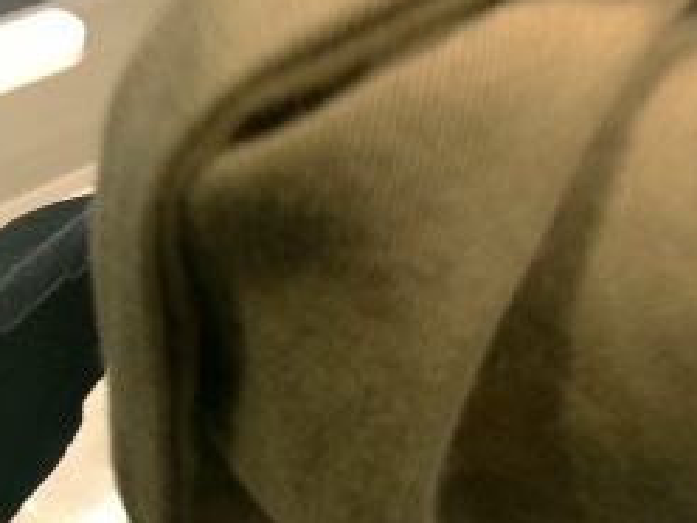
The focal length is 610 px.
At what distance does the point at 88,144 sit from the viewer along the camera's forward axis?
0.273 m

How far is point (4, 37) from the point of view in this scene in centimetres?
22.5

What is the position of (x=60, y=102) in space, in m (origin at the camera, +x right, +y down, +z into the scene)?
(-0.118, -0.065, 0.254)

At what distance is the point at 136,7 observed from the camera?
0.801 ft

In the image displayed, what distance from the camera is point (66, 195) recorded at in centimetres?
27.0

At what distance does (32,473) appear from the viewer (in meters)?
0.074

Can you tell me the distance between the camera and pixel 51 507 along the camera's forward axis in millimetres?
192

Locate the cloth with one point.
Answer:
[493, 246]

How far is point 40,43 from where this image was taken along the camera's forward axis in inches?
9.23

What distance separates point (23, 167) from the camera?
26.2 cm
